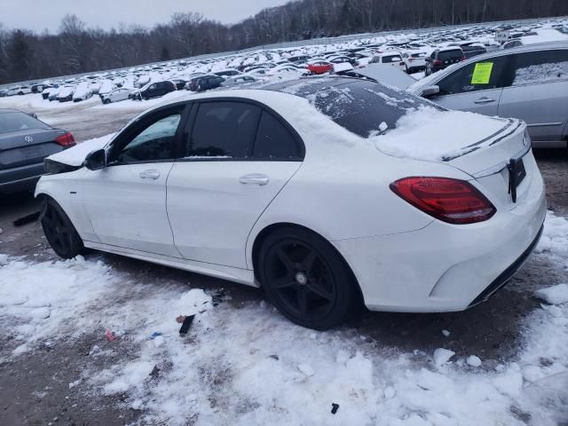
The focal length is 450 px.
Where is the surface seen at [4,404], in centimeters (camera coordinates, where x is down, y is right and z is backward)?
(120, -175, -283)

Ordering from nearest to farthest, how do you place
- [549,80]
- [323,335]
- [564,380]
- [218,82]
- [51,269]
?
1. [564,380]
2. [323,335]
3. [51,269]
4. [549,80]
5. [218,82]

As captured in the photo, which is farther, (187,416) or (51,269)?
(51,269)

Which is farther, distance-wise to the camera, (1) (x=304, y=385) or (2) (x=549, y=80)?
(2) (x=549, y=80)

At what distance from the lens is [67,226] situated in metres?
4.73

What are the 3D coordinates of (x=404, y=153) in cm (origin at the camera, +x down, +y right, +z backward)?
(-33, 68, -254)

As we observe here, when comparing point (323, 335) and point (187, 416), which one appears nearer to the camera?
point (187, 416)

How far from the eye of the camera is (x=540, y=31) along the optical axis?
1221 inches

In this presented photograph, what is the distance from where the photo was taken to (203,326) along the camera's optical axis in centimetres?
333

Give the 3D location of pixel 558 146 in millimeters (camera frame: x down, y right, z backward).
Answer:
(-881, 3659, -6023)

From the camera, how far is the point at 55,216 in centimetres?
486

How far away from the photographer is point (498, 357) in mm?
2617

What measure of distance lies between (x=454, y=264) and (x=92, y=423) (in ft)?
7.21

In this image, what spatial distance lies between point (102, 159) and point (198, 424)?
2.50 meters

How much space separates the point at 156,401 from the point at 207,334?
65 cm

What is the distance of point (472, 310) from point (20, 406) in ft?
9.75

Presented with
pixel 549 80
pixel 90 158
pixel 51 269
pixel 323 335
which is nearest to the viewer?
pixel 323 335

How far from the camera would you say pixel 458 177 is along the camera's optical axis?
7.84ft

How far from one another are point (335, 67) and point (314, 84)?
24914 millimetres

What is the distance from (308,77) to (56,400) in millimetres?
2899

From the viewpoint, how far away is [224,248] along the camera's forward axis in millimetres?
3266

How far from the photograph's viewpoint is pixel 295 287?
3051mm

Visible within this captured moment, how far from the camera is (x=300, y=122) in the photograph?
9.41ft
